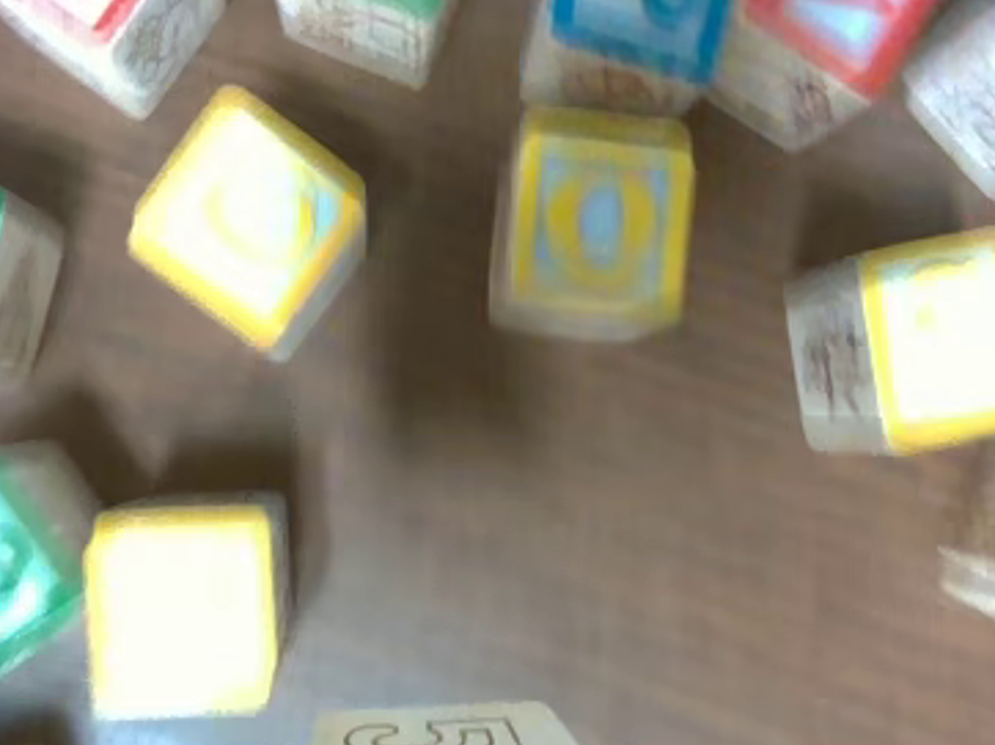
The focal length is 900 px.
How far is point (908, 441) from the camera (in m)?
0.159
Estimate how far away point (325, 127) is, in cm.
17.7
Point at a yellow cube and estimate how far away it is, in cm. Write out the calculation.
Pixel: (251, 204)
Edge pixels: (196, 300), (313, 144)
Apparent span = sqrt((313 - 196)^2 + (300 - 144)^2) = 195 px
Physical span ≈ 3.2 cm
Depth = focal length * physical span / apparent span = 900 * 3.2 / 195 = 14.8 cm
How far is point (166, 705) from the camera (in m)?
0.153
